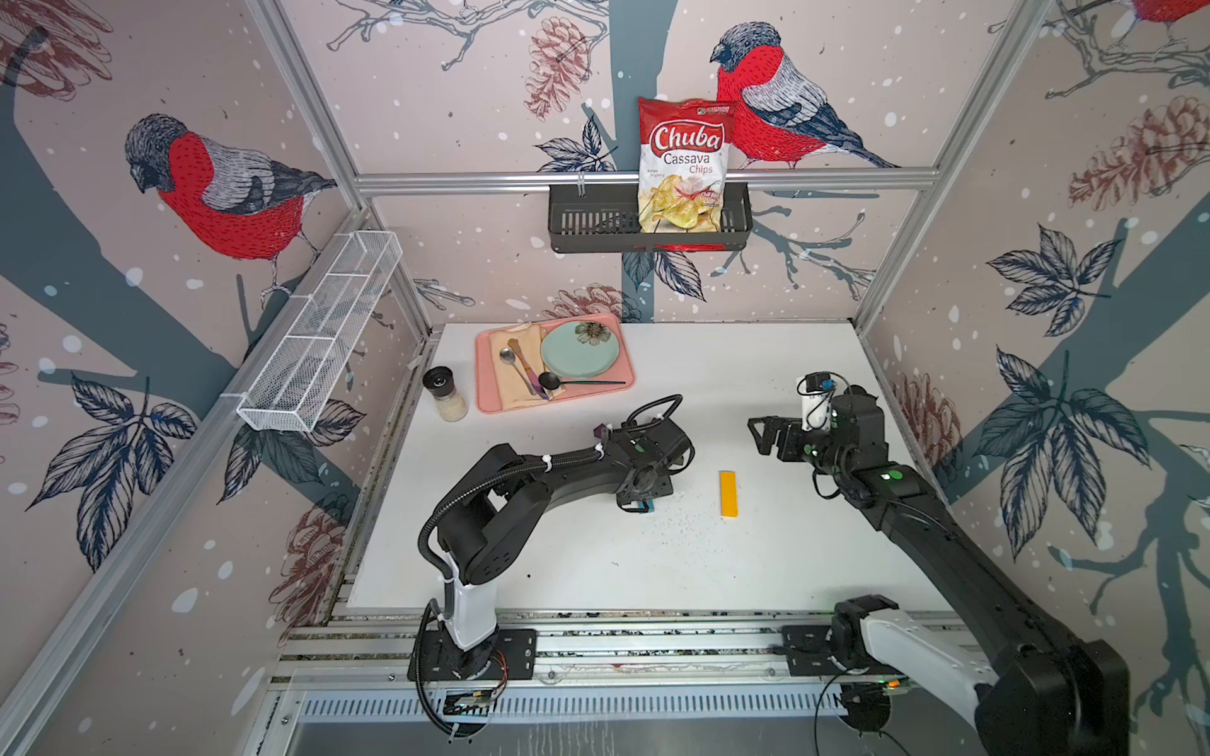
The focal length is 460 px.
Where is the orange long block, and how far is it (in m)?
(730, 484), 0.942 m
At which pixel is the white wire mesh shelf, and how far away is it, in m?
(287, 390), 0.709 m
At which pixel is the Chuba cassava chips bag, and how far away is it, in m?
(684, 142), 0.839 m
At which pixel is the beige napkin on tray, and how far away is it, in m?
(516, 394), 1.077 m
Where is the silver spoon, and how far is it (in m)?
(507, 355), 1.143 m
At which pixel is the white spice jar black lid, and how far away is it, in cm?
(450, 403), 99.8 cm
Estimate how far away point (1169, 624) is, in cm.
58.1
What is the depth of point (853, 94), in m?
0.85
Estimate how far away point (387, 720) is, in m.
0.70
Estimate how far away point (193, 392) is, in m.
0.64
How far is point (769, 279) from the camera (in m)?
1.17
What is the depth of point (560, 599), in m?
0.82
